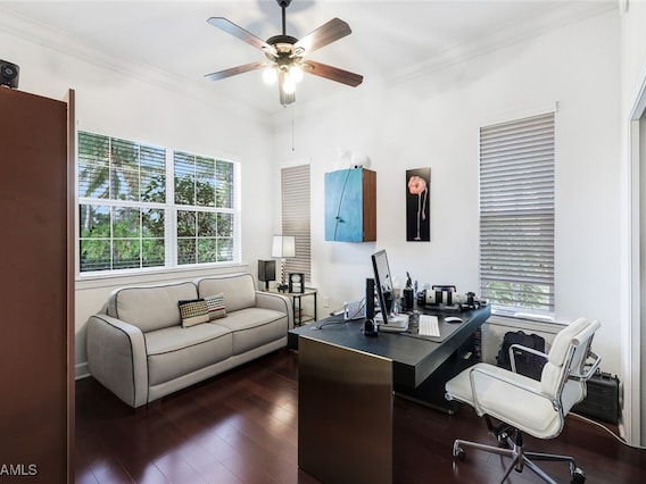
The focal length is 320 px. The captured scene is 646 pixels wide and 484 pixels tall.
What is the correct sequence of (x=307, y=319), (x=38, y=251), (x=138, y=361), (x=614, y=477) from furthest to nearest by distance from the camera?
1. (x=307, y=319)
2. (x=138, y=361)
3. (x=614, y=477)
4. (x=38, y=251)

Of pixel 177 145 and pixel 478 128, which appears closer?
pixel 478 128

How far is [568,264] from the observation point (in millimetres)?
2644

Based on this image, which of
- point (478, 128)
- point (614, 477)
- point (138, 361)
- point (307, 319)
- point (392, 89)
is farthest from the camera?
point (307, 319)

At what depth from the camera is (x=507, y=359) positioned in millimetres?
2736

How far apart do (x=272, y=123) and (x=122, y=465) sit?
14.0 feet

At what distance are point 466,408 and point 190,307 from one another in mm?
2639

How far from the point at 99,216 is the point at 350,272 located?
9.08 feet

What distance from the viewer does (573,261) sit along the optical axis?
262cm

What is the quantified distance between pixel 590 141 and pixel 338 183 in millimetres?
2303

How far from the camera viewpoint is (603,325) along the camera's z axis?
2.52 metres

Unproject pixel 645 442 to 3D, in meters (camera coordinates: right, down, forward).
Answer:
(2.03, 1.27, 2.04)

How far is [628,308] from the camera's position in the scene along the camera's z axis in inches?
82.3

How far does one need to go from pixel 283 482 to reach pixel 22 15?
3940 mm

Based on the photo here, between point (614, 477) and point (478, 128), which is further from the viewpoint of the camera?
point (478, 128)

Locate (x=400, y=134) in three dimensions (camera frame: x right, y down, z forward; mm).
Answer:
(862, -1187, 3566)

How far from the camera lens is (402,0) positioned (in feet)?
8.03

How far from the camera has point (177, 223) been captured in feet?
12.6

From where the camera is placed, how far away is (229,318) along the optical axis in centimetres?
341

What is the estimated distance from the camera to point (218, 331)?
3.01 meters

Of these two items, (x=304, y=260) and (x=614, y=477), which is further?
(x=304, y=260)

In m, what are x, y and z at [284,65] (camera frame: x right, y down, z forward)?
(-0.27, -1.27, 2.32)

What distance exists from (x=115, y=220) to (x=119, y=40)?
1696 mm
